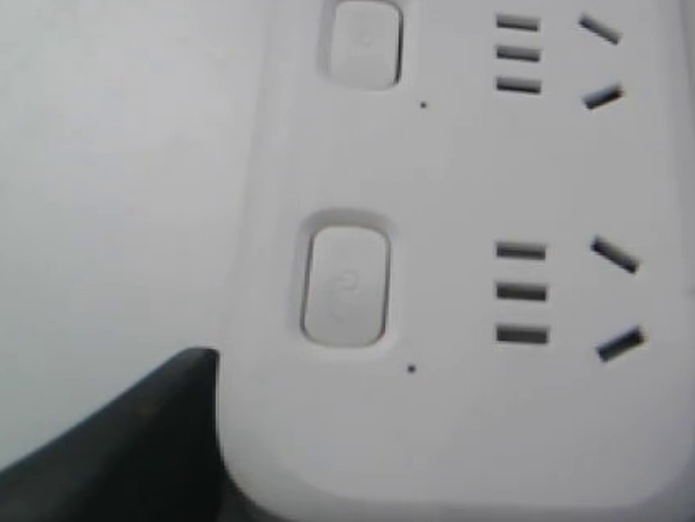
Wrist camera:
The switch at (351,254) is how far from the camera?
=> It's about 10.8 centimetres away.
I need the offset from my fingertips to the power strip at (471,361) along my own left/right, up/down and forward/back axes.
=> Move 0.1 centimetres left, 1.9 centimetres up and 1.1 centimetres back.
Tell me if the switch at (351,254) is further right than the fingers.
=> No
Please tell me how far I should go up or down in the gripper's frame to center on the switch at (351,254).
=> Roughly 3.0 centimetres up.
